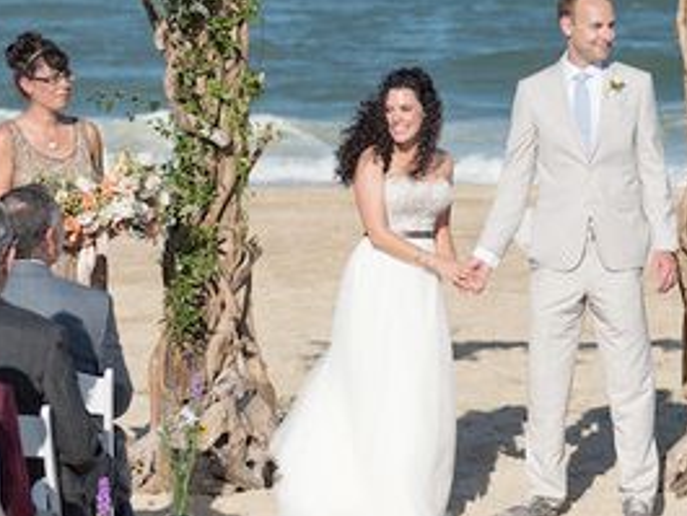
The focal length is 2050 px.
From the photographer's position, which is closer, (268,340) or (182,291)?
(182,291)

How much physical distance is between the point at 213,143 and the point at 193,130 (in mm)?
91

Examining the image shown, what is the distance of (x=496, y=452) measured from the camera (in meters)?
8.59

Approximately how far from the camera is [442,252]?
287 inches

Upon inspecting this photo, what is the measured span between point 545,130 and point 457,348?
12.3 feet

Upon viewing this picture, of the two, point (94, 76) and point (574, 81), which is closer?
point (574, 81)

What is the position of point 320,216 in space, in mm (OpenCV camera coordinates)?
(-179, -321, 15878)

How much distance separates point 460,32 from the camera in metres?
34.3

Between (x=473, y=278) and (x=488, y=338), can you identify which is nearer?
(x=473, y=278)

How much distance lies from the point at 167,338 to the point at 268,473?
668 mm

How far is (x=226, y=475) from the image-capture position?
7923 mm

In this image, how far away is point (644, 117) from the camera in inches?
281

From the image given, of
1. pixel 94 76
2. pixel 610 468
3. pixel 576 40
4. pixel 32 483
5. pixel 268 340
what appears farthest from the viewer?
pixel 94 76

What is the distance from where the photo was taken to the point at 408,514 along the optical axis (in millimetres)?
7288

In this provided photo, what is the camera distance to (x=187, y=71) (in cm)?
756

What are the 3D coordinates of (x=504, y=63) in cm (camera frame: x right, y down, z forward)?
(232, -281, 2952)

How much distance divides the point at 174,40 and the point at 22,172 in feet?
2.39

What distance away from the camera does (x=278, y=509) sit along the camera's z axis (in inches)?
293

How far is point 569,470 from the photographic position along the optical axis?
8321 mm

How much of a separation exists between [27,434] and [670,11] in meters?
31.6

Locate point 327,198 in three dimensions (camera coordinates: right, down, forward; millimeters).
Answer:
(-129, -499, 17198)

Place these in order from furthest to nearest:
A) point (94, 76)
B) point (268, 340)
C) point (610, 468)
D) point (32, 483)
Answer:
point (94, 76), point (268, 340), point (610, 468), point (32, 483)

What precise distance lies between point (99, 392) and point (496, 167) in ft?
45.1
